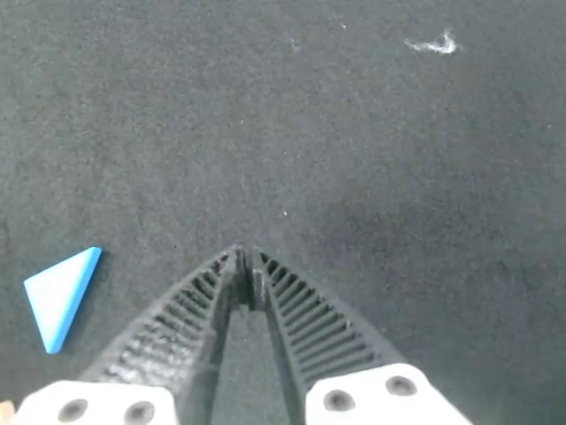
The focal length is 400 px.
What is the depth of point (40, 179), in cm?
19.4
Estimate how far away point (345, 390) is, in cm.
7.8
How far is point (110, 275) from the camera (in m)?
0.182
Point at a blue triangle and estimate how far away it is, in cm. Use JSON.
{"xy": [61, 296], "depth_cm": 17.3}
